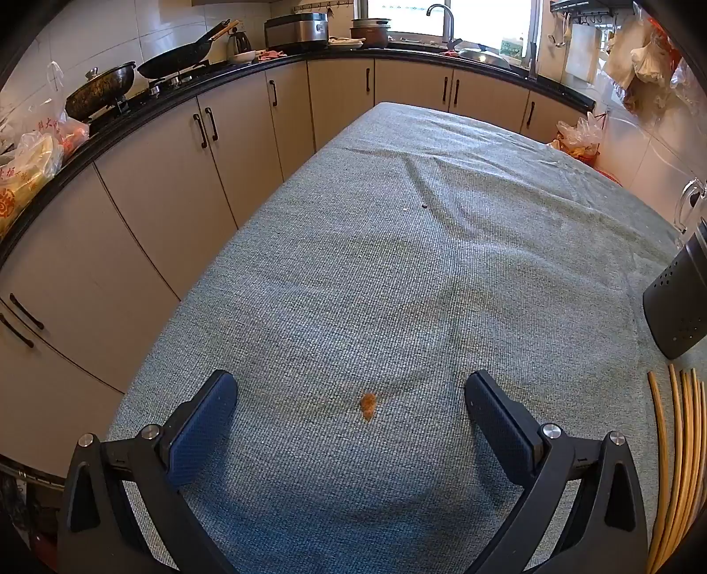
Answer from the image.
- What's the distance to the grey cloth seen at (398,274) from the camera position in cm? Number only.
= 14.6
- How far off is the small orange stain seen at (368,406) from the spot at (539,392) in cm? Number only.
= 8.5
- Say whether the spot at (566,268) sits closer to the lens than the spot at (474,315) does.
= No.
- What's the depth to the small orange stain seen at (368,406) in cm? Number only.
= 10.5
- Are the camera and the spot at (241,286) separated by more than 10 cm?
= Yes.
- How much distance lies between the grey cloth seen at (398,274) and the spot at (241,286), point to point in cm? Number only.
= 8.6
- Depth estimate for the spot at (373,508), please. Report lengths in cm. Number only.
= 7.9
